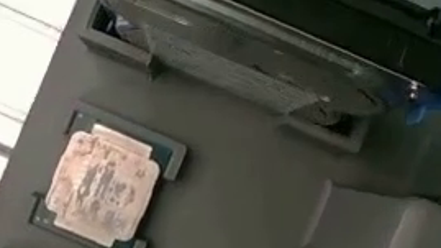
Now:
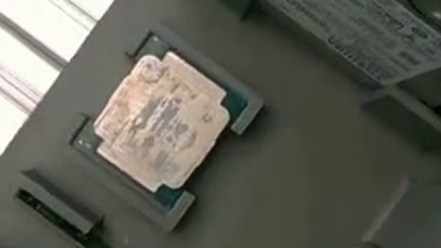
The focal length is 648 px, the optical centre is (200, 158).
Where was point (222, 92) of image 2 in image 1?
[148, 148]
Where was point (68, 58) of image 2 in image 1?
[11, 145]
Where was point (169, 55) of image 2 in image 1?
[96, 127]
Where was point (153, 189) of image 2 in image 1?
[109, 245]
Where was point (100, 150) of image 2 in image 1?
[56, 222]
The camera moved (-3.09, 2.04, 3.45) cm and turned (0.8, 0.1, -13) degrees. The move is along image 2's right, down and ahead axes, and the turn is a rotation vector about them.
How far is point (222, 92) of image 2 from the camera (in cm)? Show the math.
Match in image 1: (148, 148)
Lens distortion: small
With the camera's turn undone = (148, 148) rotated by (-0.8, -0.1, 13) degrees = (149, 145)
Shift in x = 149 - 222 = -73 px
Pixels from centre = 149 - 200 = -51 px
Depth = (focal length * move right - pixels from centre * move ahead) / shift = (648 * (-3.09) - (-51) * 3.45) / (-73) = (-2002.32 - (-175.95)) / (-73) = -1826.37 / (-73) = 25.0 cm
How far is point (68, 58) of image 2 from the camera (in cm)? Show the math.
Match in image 1: (11, 145)
Lens distortion: small
With the camera's turn undone = (11, 145) rotated by (-0.8, -0.1, 13) degrees = (17, 112)
Shift in y = 112 - 58 = 54 px
Pixels from centre = 112 - 158 = -46 px
Depth = (focal length * move down - pixels from centre * move ahead) / shift = (648 * 2.04 - (-46) * 3.45) / 54 = (1321.92 - (-158.7)) / 54 = 1480.62 / 54 = 27.4 cm
